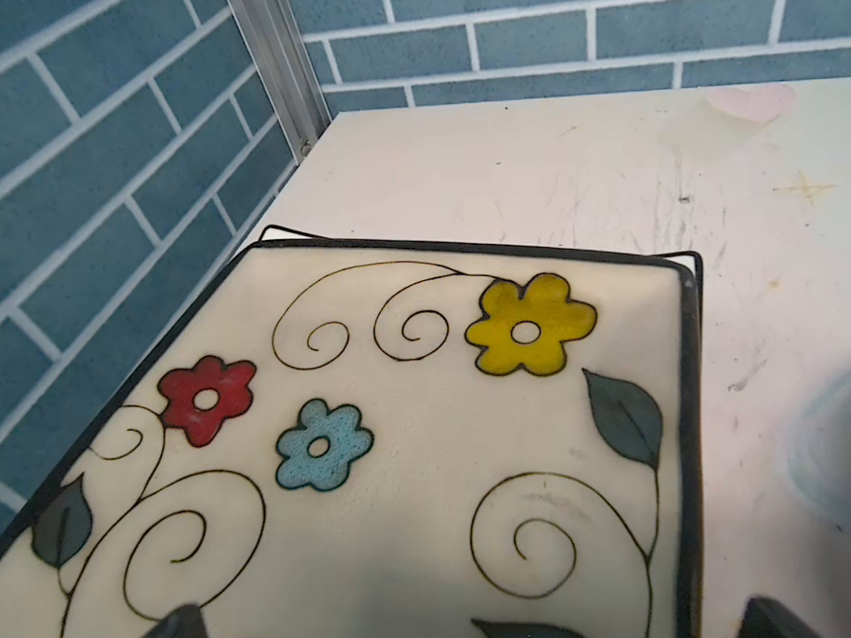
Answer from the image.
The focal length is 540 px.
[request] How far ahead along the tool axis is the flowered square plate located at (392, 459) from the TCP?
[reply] about 8.6 cm
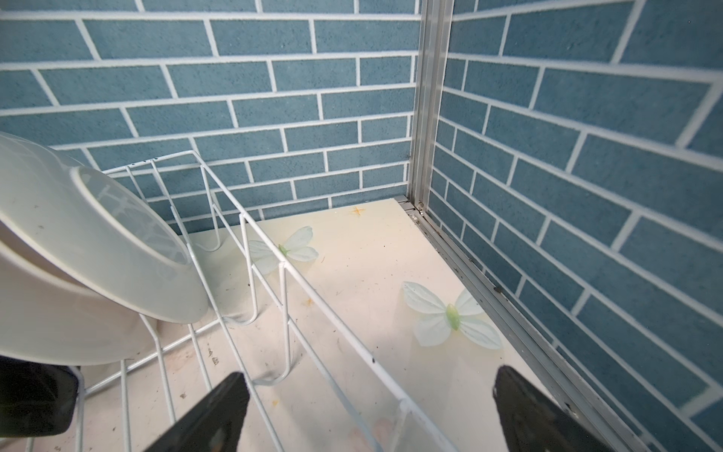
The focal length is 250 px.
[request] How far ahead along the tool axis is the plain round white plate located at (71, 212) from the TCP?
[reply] about 9.5 cm
